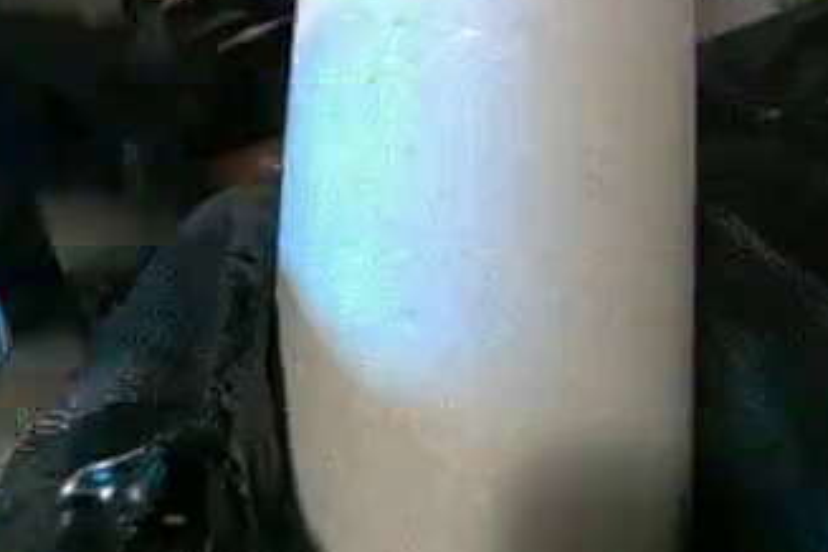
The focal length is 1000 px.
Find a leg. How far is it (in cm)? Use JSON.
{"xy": [497, 138], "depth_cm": 8.3}
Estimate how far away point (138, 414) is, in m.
0.072
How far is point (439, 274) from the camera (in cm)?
8.1
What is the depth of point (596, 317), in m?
0.081
